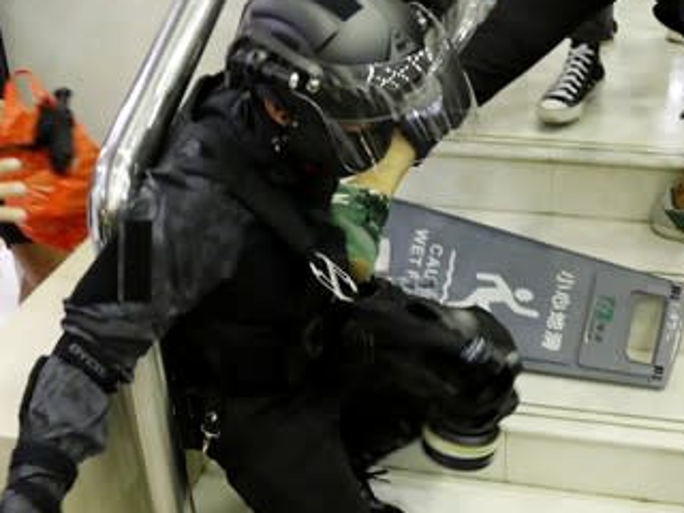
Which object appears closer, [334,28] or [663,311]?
[334,28]

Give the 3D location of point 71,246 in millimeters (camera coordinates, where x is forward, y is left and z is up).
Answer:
(2330, 552, 19)

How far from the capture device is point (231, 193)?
1.67m

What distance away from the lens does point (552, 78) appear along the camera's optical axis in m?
3.13

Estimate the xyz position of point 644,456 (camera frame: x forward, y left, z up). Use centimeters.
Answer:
(226, -61, -40)

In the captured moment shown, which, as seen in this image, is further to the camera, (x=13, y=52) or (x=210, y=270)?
(x=13, y=52)

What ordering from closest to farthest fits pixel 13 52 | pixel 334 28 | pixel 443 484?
pixel 334 28 → pixel 443 484 → pixel 13 52

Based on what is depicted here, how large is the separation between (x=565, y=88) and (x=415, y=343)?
1261mm

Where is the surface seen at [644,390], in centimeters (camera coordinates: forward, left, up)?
(239, -65, -29)

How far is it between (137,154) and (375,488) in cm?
98

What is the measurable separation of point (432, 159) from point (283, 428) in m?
1.19

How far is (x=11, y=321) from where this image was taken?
206 cm

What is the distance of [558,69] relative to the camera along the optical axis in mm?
3170

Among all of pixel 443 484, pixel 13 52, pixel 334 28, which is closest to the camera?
pixel 334 28

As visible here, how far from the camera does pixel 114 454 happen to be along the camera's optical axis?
202cm

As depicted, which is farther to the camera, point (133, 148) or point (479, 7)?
point (479, 7)

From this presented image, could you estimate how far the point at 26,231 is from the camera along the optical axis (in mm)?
2355

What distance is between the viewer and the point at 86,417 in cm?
160

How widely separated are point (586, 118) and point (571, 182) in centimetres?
24

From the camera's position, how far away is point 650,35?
3449 millimetres

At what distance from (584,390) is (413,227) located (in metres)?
0.54

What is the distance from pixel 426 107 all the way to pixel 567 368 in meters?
0.96

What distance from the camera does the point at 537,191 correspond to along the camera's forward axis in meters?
2.81
